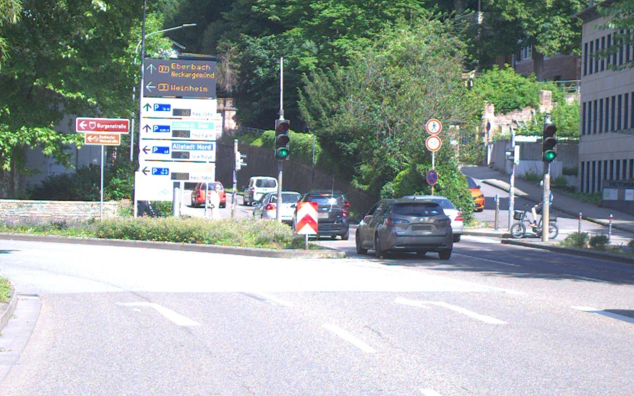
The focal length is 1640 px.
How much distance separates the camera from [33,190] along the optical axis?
67.4m

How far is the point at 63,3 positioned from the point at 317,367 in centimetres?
2363

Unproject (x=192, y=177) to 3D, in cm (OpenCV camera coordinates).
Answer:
(-350, -57, 4601)

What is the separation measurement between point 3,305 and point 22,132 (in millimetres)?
46519

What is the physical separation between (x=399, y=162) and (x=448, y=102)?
135 inches

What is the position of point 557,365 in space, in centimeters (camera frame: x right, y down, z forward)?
(209, 144, 1433)

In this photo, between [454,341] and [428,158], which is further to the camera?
[428,158]

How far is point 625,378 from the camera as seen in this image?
13407mm

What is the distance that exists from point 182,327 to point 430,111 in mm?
46065

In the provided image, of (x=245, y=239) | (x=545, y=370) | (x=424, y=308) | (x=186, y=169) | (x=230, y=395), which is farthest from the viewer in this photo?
(x=186, y=169)

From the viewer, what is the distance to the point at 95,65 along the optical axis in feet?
212

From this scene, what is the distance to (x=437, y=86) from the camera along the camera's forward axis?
63.7 m

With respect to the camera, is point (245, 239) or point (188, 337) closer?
point (188, 337)

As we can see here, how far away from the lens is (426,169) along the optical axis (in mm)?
63582

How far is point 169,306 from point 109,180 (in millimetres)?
47597

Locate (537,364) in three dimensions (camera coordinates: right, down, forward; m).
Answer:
(1.93, 1.45, 14.42)

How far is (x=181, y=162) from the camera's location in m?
46.2

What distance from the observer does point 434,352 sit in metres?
15.3

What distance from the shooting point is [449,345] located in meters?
16.0

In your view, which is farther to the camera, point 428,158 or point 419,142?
point 419,142

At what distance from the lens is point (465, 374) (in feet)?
44.3

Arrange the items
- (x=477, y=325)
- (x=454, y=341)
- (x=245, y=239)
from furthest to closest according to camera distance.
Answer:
(x=245, y=239) > (x=477, y=325) > (x=454, y=341)

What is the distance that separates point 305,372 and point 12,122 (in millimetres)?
52769
